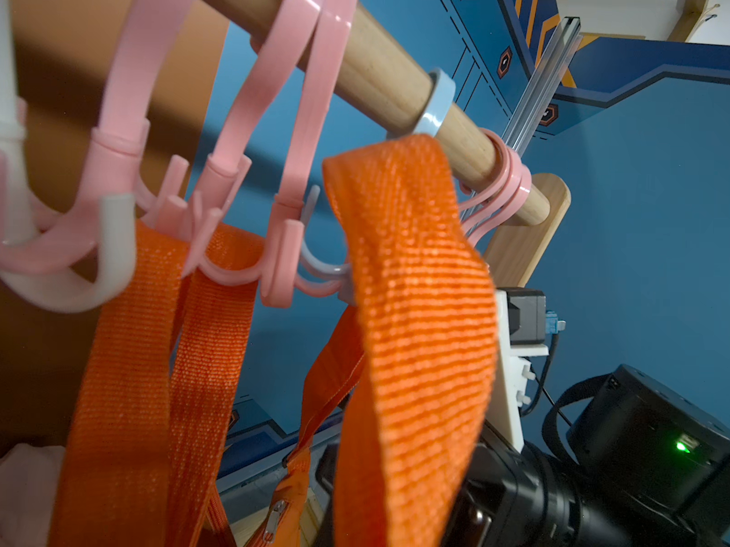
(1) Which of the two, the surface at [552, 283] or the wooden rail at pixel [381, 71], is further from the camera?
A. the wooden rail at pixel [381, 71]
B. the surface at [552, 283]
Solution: B
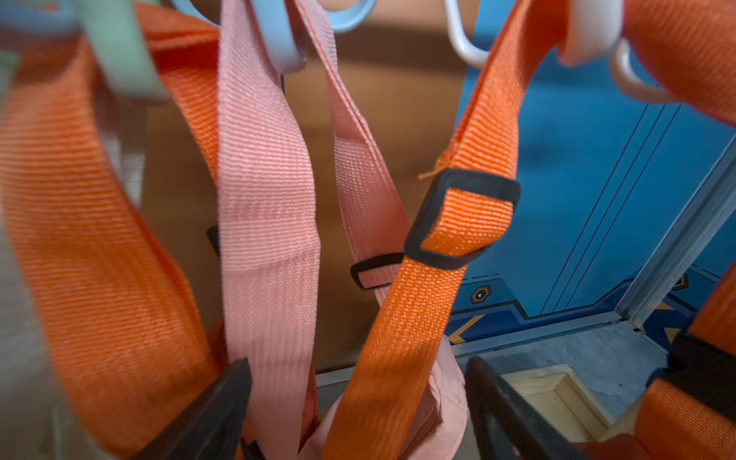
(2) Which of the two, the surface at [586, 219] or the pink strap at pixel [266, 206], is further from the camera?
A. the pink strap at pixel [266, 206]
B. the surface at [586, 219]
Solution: B
